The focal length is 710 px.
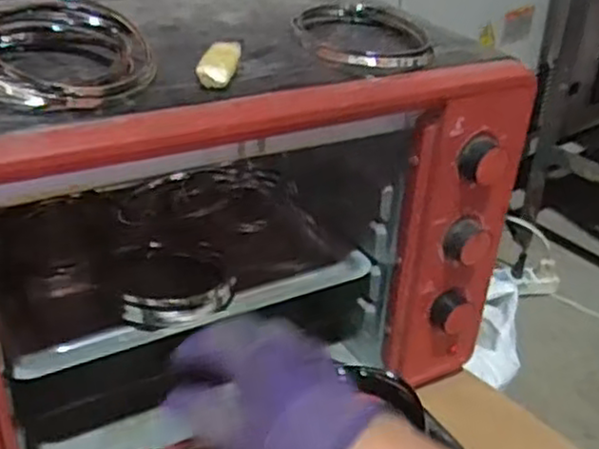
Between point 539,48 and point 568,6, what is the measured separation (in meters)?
0.099

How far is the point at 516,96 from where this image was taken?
1.786 ft

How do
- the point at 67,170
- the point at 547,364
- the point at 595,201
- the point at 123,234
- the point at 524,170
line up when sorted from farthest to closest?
the point at 595,201 → the point at 524,170 → the point at 547,364 → the point at 123,234 → the point at 67,170

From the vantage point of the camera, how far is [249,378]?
1.307ft

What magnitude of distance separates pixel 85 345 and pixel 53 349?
23 millimetres

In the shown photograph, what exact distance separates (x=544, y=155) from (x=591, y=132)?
57.4cm

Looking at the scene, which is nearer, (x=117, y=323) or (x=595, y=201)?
(x=117, y=323)

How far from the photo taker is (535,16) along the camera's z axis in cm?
133.1

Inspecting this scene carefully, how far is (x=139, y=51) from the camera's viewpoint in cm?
46.6

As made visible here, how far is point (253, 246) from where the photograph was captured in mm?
671

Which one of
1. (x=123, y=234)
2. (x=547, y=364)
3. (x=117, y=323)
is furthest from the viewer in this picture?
(x=547, y=364)

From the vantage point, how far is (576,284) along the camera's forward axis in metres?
1.402

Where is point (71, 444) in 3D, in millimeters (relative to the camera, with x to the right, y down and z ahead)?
(-191, 184, 600)

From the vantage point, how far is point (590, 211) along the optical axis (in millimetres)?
1626

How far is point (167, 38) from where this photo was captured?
540 mm

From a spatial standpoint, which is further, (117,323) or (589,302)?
(589,302)

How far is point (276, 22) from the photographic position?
22.50 inches

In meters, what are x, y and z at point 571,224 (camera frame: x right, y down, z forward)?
(0.626, -0.001, 1.626)

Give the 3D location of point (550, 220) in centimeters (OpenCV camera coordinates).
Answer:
(59.0, -1.0, 166.1)

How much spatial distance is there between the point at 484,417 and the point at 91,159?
44.6 centimetres

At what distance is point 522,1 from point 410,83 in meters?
0.909

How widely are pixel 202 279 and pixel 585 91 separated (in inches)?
49.58

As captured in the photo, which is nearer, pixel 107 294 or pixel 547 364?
pixel 107 294
